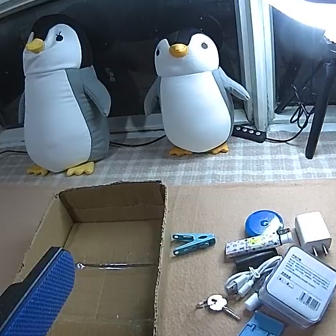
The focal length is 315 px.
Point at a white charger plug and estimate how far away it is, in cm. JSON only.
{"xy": [312, 233], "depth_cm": 35.5}
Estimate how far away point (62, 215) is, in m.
0.412
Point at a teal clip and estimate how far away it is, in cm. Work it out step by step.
Location: (193, 242)
Endpoints: (177, 244), (214, 244)
Apparent size = 214 - 177 = 37 px
True size ≈ 4.8 cm
Distance = focal length × true size / apparent size = 315 × 4.8 / 37 = 40.9 cm
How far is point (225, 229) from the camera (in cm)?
41.1
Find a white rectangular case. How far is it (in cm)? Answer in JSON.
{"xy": [301, 285], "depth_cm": 28.9}
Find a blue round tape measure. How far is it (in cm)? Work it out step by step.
Location: (260, 223)
Endpoints: (244, 225), (282, 218)
Apparent size = √((282 - 244)² + (225 - 218)²) = 39 px
True size ≈ 5.0 cm
Distance = focal length × true size / apparent size = 315 × 5.0 / 39 = 40.4 cm
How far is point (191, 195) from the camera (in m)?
0.471
